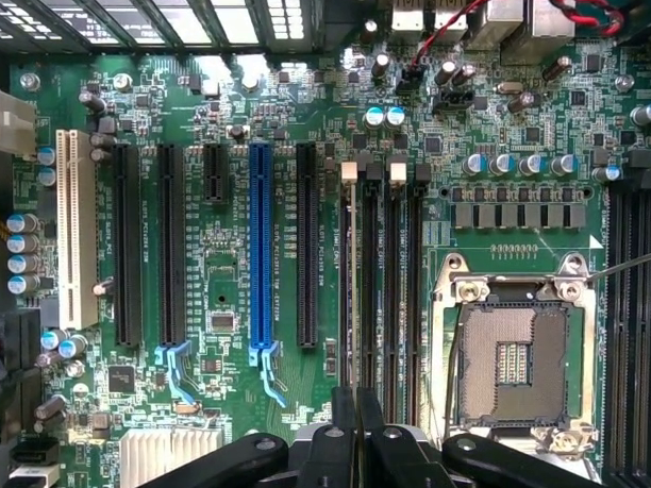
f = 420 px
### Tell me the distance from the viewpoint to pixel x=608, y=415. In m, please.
0.196

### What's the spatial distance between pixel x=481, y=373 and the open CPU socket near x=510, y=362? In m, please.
0.014

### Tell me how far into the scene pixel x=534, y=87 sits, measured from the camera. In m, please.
0.191

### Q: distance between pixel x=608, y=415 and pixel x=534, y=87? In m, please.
0.157

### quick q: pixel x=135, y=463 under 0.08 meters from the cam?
no

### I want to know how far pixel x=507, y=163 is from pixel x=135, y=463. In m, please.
0.215

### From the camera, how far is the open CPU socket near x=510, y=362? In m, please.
0.194

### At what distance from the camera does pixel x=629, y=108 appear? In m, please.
0.192

